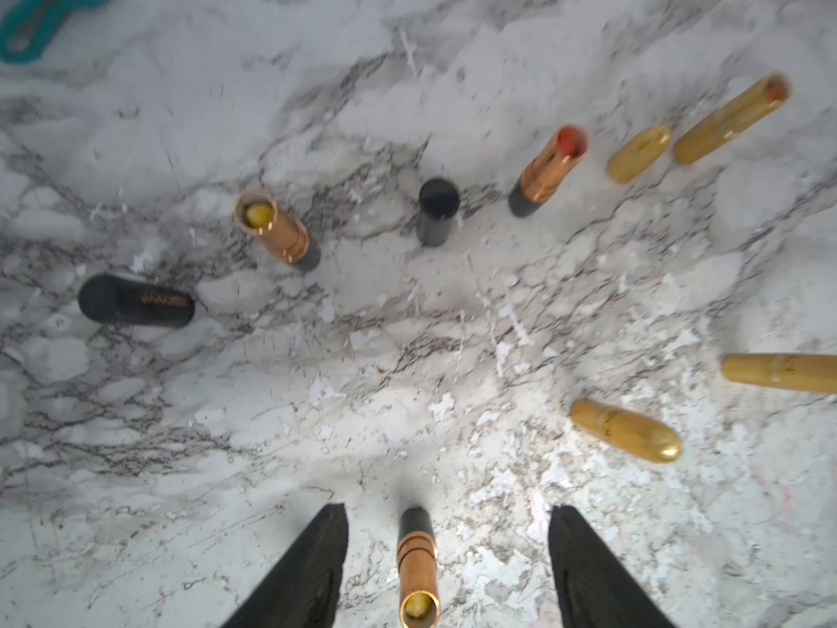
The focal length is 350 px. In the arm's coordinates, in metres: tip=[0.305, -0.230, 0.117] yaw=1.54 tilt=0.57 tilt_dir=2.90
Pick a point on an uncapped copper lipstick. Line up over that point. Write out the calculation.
Uncapped copper lipstick: at (417, 565)
Where the gripper would land: (421, 431)
Offset right in the picture: about -0.005 m
Offset up in the picture: about -0.043 m
Picture right, in the arm's axes = (cos(yaw), sin(yaw)) = (cos(1.54), sin(1.54)) = (0.031, 1.000)
Picture up, in the arm's axes = (-sin(yaw), cos(yaw)) = (-1.000, 0.031)
Move = offset right * picture right + offset up * picture up = -0.005 * (0.031, 1.000) + (-0.043) * (-1.000, 0.031) = (0.043, -0.006) m
Target = tip + move = (0.305, -0.230) + (0.043, -0.006) = (0.348, -0.236) m
Distance to move = sqrt(0.043^2 + (-0.006)^2) = 0.043 m
Lined up before moving (within 0.02 m)? 0.043 >= 0.02, so no
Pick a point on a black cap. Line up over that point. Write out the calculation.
Black cap: at (438, 212)
Where the gripper would land: (421, 431)
Offset right in the picture: about 0.005 m
Offset up in the picture: about 0.103 m
Picture right, in the arm's axes = (cos(yaw), sin(yaw)) = (cos(1.54), sin(1.54)) = (0.031, 1.000)
Picture up, in the arm's axes = (-sin(yaw), cos(yaw)) = (-1.000, 0.031)
Move = offset right * picture right + offset up * picture up = 0.005 * (0.031, 1.000) + 0.103 * (-1.000, 0.031) = (-0.103, 0.008) m
Target = tip + move = (0.305, -0.230) + (-0.103, 0.008) = (0.202, -0.222) m
Distance to move = sqrt((-0.103)^2 + 0.008^2) = 0.103 m
Lined up before moving (within 0.02 m)? 0.103 >= 0.02, so no
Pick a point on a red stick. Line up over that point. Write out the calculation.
Red stick: at (546, 168)
Where the gripper would land: (421, 431)
Offset right in the picture: about 0.055 m
Offset up in the picture: about 0.122 m
Picture right, in the arm's axes = (cos(yaw), sin(yaw)) = (cos(1.54), sin(1.54)) = (0.031, 1.000)
Picture up, in the arm's axes = (-sin(yaw), cos(yaw)) = (-1.000, 0.031)
Move = offset right * picture right + offset up * picture up = 0.055 * (0.031, 1.000) + 0.122 * (-1.000, 0.031) = (-0.120, 0.059) m
Target = tip + move = (0.305, -0.230) + (-0.120, 0.059) = (0.185, -0.171) m
Distance to move = sqrt((-0.120)^2 + 0.059^2) = 0.134 m
Lined up before moving (within 0.02 m)? 0.134 >= 0.02, so no
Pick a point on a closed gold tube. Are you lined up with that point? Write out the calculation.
Closed gold tube: at (805, 372)
Where the gripper would land: (421, 431)
Offset right in the picture: about 0.193 m
Offset up in the picture: about 0.031 m
Picture right, in the arm's axes = (cos(yaw), sin(yaw)) = (cos(1.54), sin(1.54)) = (0.031, 1.000)
Picture up, in the arm's axes = (-sin(yaw), cos(yaw)) = (-1.000, 0.031)
Move = offset right * picture right + offset up * picture up = 0.193 * (0.031, 1.000) + 0.031 * (-1.000, 0.031) = (-0.025, 0.194) m
Target = tip + move = (0.305, -0.230) + (-0.025, 0.194) = (0.280, -0.036) m
Distance to move = sqrt((-0.025)^2 + 0.194^2) = 0.196 m
Lined up (within 0.02 m)? 0.196 >= 0.02, so no
